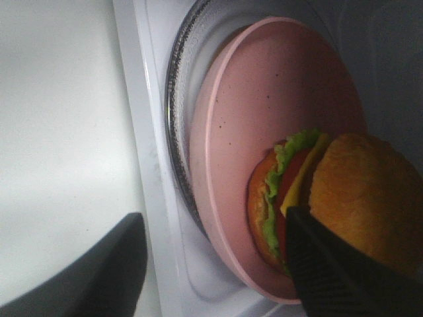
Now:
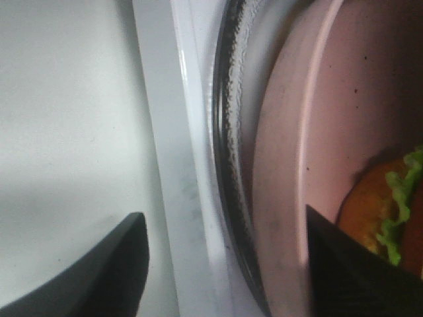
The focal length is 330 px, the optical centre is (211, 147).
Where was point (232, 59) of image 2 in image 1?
[175, 79]
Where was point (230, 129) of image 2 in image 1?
[174, 118]
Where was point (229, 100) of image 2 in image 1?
[174, 102]
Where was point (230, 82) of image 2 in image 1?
[175, 91]
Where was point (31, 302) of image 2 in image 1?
on the gripper
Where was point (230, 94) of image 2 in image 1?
[174, 99]
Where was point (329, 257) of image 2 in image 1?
on the gripper
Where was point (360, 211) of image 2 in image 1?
[260, 170]
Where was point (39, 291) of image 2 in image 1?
on the gripper
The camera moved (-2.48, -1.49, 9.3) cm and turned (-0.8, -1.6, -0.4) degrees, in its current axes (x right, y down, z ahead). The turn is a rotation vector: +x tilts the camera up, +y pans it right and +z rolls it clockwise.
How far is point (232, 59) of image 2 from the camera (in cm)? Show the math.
Match in image 1: (175, 79)
Lens distortion: small
Corrected for the turn = (175, 79) rotated by (0.8, 1.6, 0.4) degrees = (185, 74)
Parallax in x = 185 - 232 = -47 px
Pixels from centre = 185 - 211 = -26 px
Depth = (focal length · move right - pixels from centre · move ahead) / parallax = (330 · (-2.48) - (-26) · 9.3) / (-47) = (-818.4 - (-241.8)) / (-47) = -576.6 / (-47) = 12.3 cm
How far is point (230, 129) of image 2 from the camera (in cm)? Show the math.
Match in image 1: (174, 118)
Lens distortion: small
Corrected for the turn = (174, 118) rotated by (0.8, 1.6, 0.4) degrees = (183, 113)
Parallax in x = 183 - 230 = -47 px
Pixels from centre = 183 - 211 = -28 px
Depth = (focal length · move right - pixels from centre · move ahead) / parallax = (330 · (-2.48) - (-28) · 9.3) / (-47) = (-818.4 - (-260.4)) / (-47) = -558 / (-47) = 11.9 cm
